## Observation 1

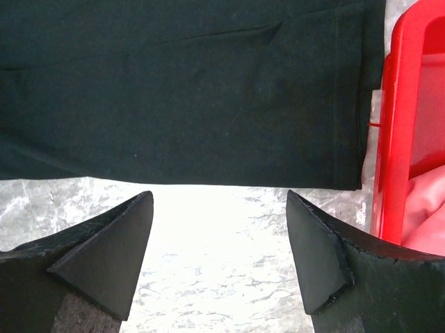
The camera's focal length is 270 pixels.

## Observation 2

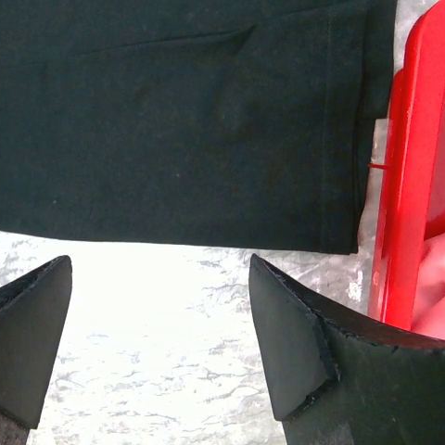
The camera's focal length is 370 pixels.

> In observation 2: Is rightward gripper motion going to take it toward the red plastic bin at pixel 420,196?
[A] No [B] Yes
B
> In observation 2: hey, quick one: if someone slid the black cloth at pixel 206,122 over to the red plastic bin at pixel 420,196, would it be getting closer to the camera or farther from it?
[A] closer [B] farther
A
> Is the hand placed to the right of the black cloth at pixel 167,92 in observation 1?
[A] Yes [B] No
A
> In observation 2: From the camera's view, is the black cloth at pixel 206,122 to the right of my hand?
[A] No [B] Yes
B
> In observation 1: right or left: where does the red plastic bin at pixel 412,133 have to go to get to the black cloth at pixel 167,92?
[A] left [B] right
A
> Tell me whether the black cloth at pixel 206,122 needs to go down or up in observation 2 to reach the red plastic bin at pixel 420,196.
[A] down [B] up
A
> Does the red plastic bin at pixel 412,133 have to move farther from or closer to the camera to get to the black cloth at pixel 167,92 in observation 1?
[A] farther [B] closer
A
